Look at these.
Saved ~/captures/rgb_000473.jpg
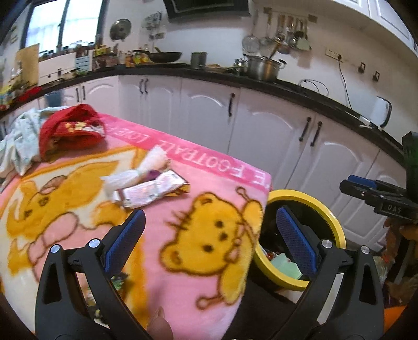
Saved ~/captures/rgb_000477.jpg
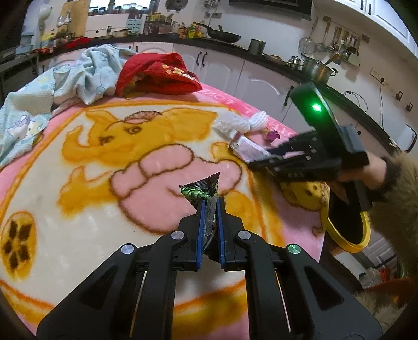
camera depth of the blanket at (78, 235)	11.4 centimetres
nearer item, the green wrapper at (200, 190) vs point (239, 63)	the green wrapper at (200, 190)
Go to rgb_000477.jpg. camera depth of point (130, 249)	6.4 centimetres
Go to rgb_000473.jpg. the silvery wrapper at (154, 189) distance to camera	25.4 centimetres
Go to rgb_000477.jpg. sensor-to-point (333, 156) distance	13.9 centimetres
